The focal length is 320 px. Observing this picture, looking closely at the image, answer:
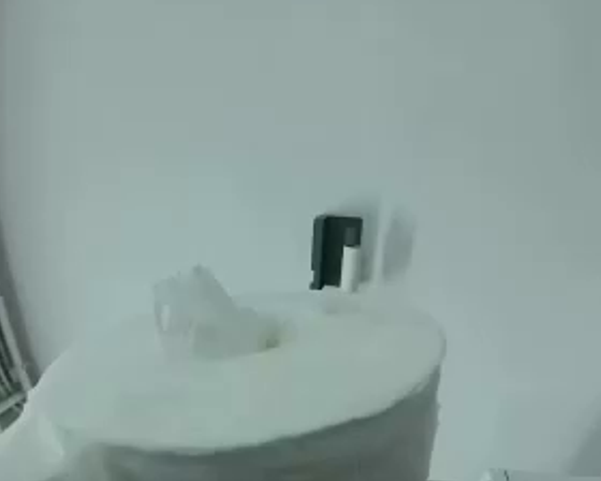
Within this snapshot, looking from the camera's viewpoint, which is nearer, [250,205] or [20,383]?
[250,205]

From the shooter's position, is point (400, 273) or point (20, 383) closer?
point (400, 273)

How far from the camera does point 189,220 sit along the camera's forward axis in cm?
85.0

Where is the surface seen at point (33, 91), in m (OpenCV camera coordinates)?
(-0.883, -0.566, 0.892)

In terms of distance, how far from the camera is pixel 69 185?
925mm

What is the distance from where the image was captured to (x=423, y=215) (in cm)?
72.5

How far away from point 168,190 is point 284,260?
370 millimetres

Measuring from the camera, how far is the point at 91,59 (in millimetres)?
820

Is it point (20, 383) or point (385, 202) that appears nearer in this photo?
point (385, 202)

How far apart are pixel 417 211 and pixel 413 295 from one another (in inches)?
7.74

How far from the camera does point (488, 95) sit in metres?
0.634

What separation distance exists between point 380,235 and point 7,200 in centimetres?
139.4

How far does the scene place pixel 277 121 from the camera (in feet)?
2.463

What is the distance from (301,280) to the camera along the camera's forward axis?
81.5 cm

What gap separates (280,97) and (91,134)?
0.587m

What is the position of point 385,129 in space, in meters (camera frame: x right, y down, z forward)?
(0.183, -0.241, 0.707)

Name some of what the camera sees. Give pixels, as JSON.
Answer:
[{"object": "new roll", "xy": [235, 449]}]

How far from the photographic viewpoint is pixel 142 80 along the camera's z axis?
802 millimetres
